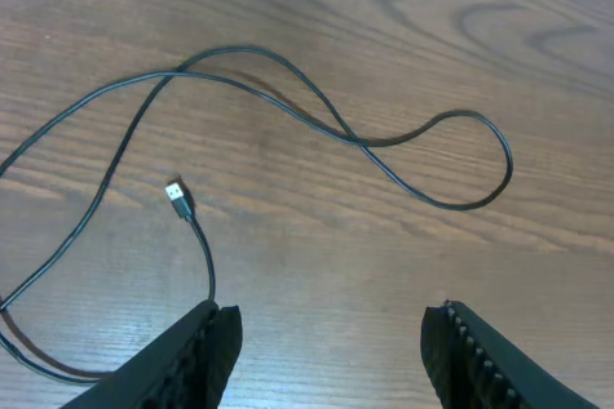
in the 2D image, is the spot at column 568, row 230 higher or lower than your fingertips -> higher
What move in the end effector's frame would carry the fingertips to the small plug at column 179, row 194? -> 13.2 centimetres to the left, 10.0 centimetres down, 24.6 centimetres forward
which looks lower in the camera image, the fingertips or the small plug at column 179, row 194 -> the fingertips
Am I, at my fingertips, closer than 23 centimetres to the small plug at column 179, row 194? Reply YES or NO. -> NO
